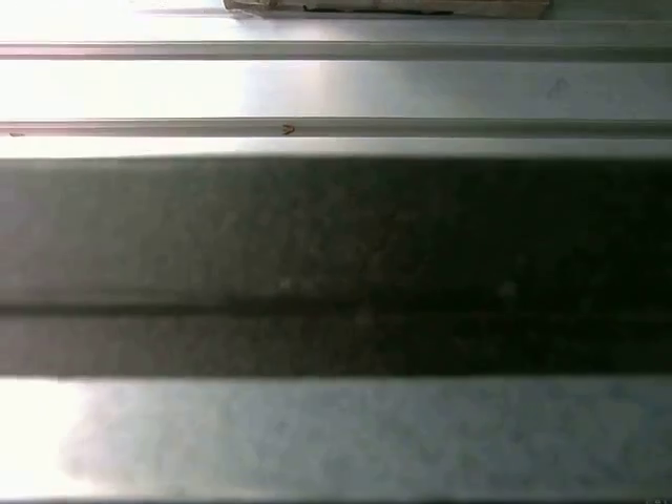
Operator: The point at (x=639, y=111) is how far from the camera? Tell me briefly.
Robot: Around 20.2 cm.
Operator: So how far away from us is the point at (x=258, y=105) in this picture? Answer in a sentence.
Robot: The point at (x=258, y=105) sits about 20.3 cm away.
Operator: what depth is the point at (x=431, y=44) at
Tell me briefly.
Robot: Approximately 20.6 cm.
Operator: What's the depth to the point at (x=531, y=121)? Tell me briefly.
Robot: Depth: 20.2 cm.
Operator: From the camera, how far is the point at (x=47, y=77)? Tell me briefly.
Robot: Close to 20.4 cm.
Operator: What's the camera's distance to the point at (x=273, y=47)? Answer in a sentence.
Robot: Its depth is about 20.6 cm.
